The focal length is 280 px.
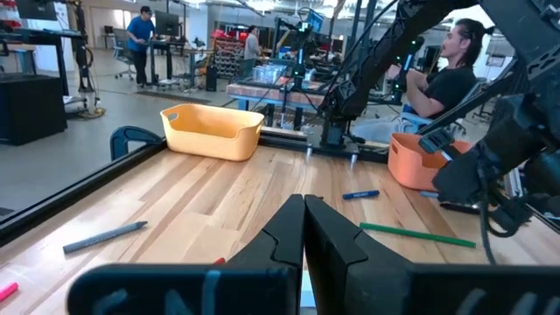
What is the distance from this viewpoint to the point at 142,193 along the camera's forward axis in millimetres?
428

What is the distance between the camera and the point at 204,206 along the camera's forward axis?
41.5cm

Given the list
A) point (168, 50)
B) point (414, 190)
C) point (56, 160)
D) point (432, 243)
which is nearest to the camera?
point (432, 243)

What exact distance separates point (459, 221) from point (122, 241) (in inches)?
19.18

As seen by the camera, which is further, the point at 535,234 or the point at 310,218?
the point at 535,234

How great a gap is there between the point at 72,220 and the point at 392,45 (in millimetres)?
578

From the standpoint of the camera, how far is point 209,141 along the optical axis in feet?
1.879

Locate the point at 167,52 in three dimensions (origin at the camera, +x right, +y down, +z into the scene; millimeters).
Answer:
(-1755, -1644, 4331)

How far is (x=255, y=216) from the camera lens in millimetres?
405

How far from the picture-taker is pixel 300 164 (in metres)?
0.614

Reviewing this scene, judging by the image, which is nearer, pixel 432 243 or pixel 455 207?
pixel 432 243

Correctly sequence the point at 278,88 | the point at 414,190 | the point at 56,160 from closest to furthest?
the point at 414,190 → the point at 278,88 → the point at 56,160

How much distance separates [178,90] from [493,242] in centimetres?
478.1

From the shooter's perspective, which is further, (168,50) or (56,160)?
(168,50)

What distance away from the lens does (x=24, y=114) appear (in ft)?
8.657

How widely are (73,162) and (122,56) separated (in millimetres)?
2617

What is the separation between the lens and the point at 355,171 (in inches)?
24.23

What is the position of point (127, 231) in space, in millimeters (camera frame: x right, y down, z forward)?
(-186, 86, 340)

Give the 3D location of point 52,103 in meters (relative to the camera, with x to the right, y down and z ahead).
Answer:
(-2.383, -0.584, 2.908)

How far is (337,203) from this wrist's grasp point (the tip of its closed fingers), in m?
0.372

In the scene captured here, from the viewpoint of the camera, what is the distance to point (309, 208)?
3.60 inches

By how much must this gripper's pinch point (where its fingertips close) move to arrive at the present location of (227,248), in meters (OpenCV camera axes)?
(-0.075, 0.085, 0.226)

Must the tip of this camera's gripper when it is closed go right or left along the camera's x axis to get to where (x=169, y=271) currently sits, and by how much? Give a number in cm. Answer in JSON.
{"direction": "left", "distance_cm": 2.4}

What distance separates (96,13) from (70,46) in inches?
32.03

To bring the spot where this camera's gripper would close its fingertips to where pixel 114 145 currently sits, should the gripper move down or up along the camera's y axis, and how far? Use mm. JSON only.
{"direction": "up", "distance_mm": 48}

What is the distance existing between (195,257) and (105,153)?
281.8 centimetres

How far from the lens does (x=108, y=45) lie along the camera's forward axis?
430.8 cm
